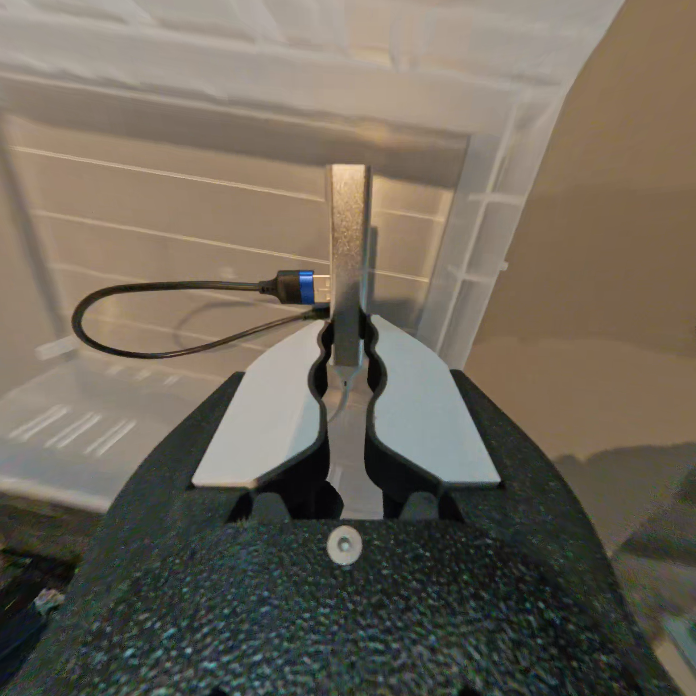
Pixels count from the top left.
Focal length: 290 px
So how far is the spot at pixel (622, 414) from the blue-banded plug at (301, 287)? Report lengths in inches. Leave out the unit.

9.3

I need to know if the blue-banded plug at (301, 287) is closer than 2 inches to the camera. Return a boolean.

False

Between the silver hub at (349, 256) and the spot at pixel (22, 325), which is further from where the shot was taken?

spot at pixel (22, 325)

